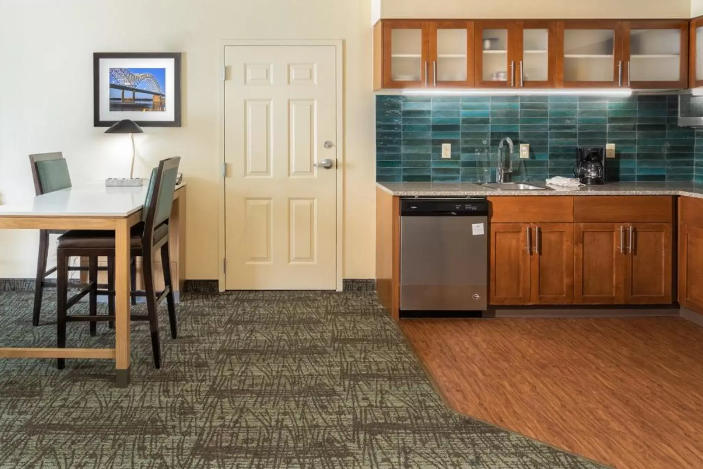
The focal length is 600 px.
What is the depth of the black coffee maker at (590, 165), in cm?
439.8
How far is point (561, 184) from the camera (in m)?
4.20
